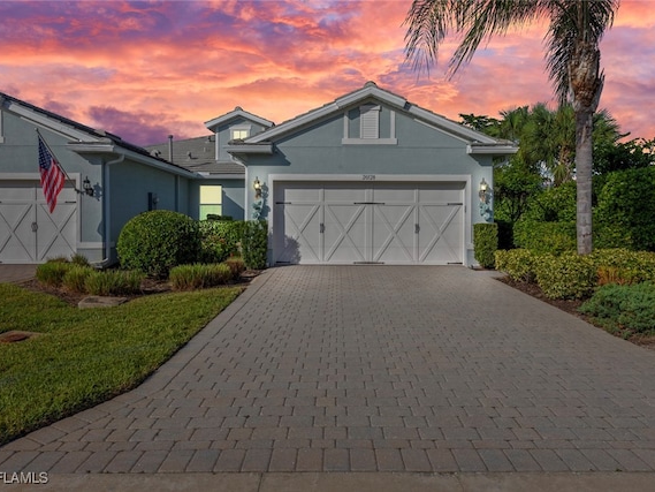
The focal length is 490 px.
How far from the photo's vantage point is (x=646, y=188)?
12.8m

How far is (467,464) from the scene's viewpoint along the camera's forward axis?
335cm

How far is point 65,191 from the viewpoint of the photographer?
1506 cm

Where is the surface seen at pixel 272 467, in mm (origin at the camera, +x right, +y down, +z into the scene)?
(-374, 1501, 3336)

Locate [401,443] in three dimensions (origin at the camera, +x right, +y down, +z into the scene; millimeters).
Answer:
(553, 1474, 3660)

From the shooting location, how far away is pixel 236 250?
51.4ft

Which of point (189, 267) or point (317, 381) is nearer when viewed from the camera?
point (317, 381)

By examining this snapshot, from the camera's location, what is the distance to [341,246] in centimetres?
1520

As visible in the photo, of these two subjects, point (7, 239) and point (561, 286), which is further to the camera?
point (7, 239)

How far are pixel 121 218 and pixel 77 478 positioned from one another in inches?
551

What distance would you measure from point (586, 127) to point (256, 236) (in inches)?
345

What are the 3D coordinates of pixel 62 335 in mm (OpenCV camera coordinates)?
(-3700, 1255, 6928)

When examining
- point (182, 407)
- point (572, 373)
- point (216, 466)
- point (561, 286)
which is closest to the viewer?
point (216, 466)

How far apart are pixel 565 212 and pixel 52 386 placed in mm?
14062

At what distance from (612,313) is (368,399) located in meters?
4.92

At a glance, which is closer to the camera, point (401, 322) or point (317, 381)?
point (317, 381)

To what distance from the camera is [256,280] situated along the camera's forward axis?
12.3m

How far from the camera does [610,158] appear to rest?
18.9 meters

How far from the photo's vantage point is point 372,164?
48.9 ft

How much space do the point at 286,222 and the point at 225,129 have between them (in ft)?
34.4

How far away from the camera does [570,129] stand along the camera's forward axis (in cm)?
2106

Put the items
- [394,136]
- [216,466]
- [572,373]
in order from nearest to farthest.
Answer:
1. [216,466]
2. [572,373]
3. [394,136]

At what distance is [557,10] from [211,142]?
769 inches
